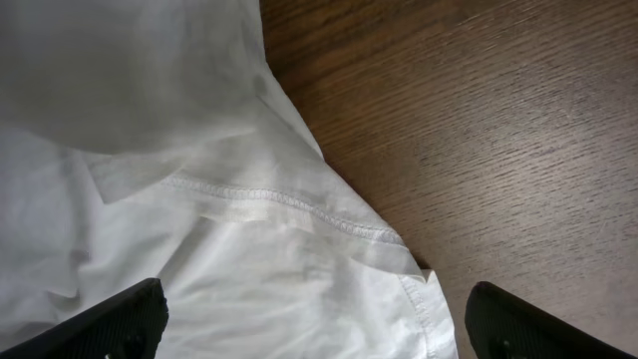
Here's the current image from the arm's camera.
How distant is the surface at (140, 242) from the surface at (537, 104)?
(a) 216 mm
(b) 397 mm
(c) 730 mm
a
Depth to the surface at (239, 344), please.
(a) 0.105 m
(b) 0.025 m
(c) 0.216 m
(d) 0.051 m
c
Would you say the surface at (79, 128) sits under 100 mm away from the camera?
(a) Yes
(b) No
b
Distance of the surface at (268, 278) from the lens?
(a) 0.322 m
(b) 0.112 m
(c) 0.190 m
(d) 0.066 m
c
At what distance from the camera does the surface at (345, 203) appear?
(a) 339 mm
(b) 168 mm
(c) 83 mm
b
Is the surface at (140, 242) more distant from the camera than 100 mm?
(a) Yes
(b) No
a
